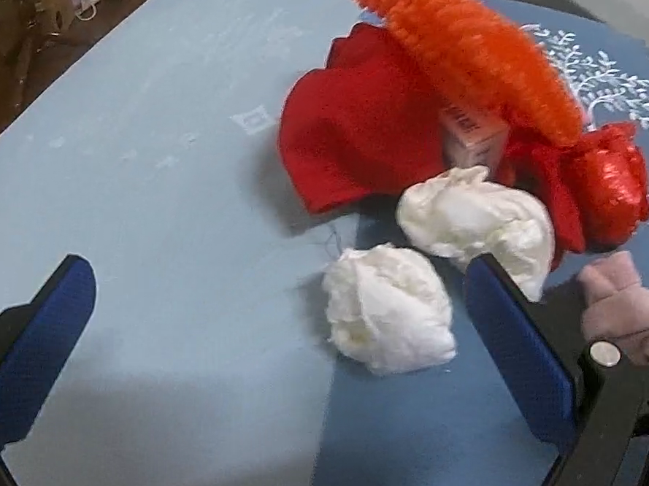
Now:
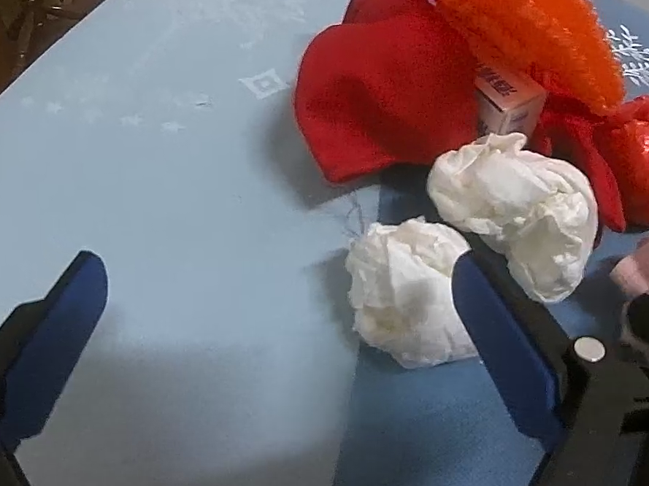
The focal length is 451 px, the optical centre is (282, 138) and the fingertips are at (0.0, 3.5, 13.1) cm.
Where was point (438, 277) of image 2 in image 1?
[400, 295]
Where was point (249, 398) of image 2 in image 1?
[229, 409]
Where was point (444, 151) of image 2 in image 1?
[412, 183]
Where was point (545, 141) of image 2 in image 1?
[509, 171]
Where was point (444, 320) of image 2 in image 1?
[405, 333]
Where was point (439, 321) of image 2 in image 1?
[400, 333]
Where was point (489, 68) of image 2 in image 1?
[456, 106]
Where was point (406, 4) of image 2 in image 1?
[382, 46]
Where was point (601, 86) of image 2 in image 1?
[558, 121]
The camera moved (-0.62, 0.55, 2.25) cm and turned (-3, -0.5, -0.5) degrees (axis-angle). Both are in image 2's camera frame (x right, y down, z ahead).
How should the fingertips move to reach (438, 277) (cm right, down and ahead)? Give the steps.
Same point in image 1: (400, 295)
Lens distortion: too large to triangulate
Depth by eye ≈ 13.4 cm
Right of the camera ≈ 5.0 cm
Down from the camera ≈ 4.5 cm
Offset = (right, down, depth) − fingertips = (5.0, 4.5, 13.4) − (0.0, 3.5, 13.1) = (5.0, 1.0, 0.3) cm
If I closed now, would that point be between the fingertips? no
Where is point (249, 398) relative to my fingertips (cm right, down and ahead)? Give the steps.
Same point in image 1: (229, 409)
Lens distortion: too large to triangulate
Depth by eye ≈ 14.3 cm
Right of the camera ≈ -1.2 cm
Down from the camera ≈ 9.4 cm
Offset = (right, down, depth) − fingertips = (-1.2, 9.4, 14.3) − (0.0, 3.5, 13.1) = (-1.2, 5.9, 1.2) cm
If I closed now, would that point be between the fingertips? no
